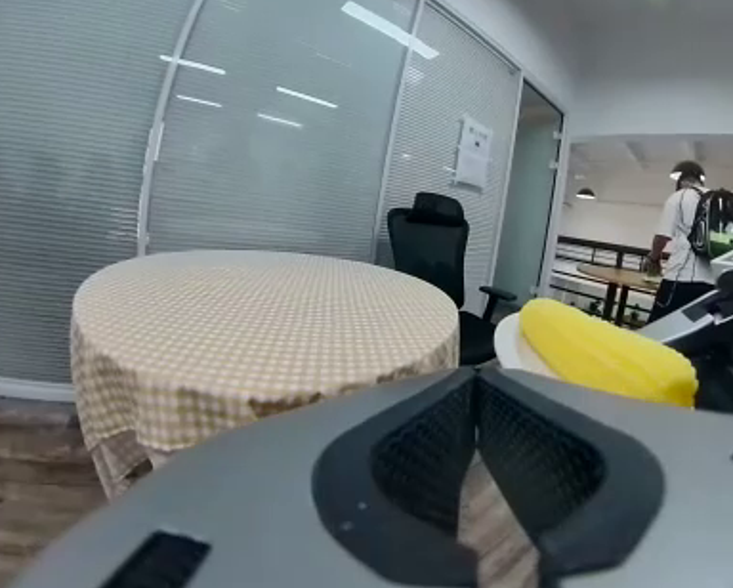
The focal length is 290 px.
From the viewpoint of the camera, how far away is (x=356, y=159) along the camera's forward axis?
1389 millimetres

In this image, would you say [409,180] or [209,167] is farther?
[409,180]

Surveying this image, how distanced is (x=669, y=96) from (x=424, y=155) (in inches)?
97.38

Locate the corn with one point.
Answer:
(602, 350)

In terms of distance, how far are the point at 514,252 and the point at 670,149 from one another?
7.367 feet

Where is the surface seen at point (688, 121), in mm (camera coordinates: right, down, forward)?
(2657, -1397, 1142)

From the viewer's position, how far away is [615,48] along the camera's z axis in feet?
4.875

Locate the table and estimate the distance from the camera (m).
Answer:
(262, 306), 0.681 m

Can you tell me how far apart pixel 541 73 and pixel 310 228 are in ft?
7.760

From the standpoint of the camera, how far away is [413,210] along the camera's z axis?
1.409 metres

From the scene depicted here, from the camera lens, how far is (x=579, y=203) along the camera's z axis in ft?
10.937

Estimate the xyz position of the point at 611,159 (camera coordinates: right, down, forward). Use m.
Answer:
(3.281, -1.777, 2.686)

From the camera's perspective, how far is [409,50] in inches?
49.77

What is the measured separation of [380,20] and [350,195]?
98.1 centimetres

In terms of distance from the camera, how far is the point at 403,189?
1.564 m

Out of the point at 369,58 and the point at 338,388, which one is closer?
the point at 338,388

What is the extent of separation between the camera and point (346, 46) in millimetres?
1144

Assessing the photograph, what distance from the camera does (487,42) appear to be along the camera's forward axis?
141.8 cm
